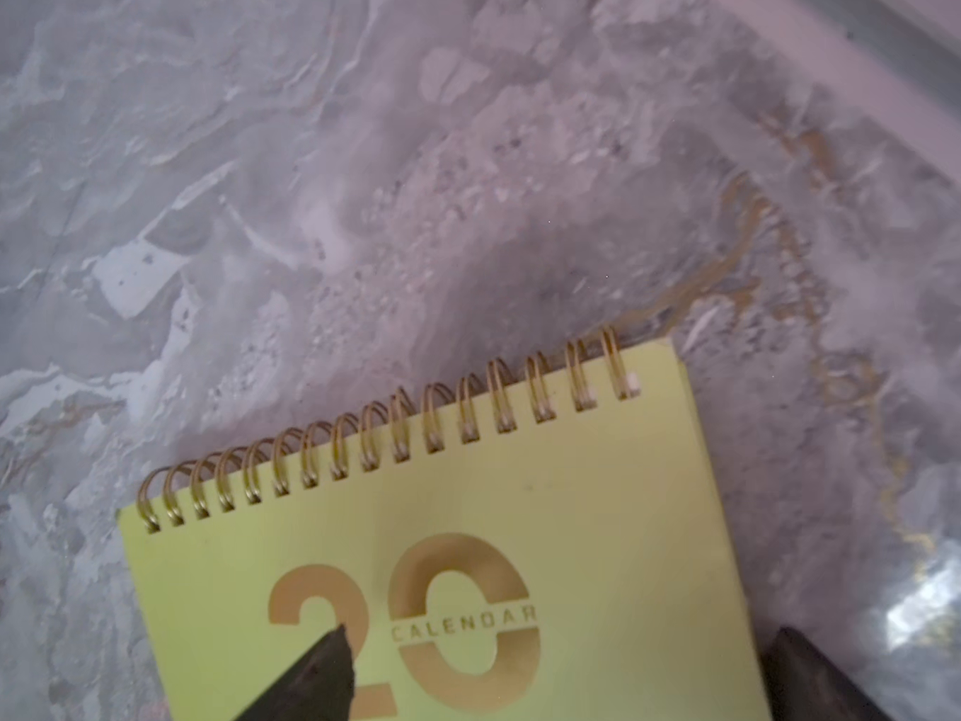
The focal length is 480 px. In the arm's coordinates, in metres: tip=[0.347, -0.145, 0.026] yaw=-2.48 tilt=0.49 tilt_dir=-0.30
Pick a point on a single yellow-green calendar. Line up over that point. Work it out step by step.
Single yellow-green calendar: at (461, 595)
Where the gripper would land: (556, 656)
Offset right in the picture ≈ -0.021 m
Offset up in the picture ≈ 0.009 m
Picture right, in the arm's axes = (cos(yaw), sin(yaw)) = (cos(-2.48), sin(-2.48)) = (-0.789, -0.614)
Picture up, in the arm's axes = (-sin(yaw), cos(yaw)) = (0.614, -0.789)
Move = offset right × picture right + offset up × picture up = -0.021 × (-0.789, -0.614) + 0.009 × (0.614, -0.789) = (0.022, 0.006) m
Goal = tip + move = (0.347, -0.145) + (0.022, 0.006) = (0.369, -0.139) m
Distance to move = √(0.022² + 0.006²) = 0.023 m
Lined up before the move (within 0.02 m)? 0.023 ≥ 0.02, so no
